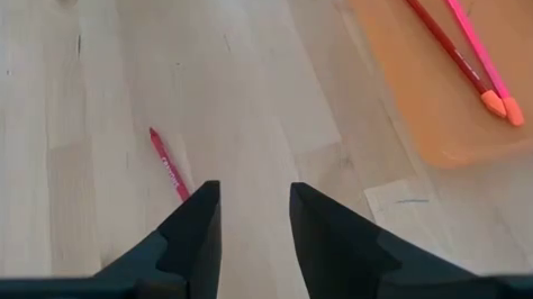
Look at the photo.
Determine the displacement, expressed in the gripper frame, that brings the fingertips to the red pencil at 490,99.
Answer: Right: 0.222m, then down: 0.026m, then forward: 0.210m.
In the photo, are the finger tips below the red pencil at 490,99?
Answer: Yes.
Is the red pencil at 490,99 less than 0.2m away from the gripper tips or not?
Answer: No.
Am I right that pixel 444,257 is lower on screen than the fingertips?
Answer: Yes.
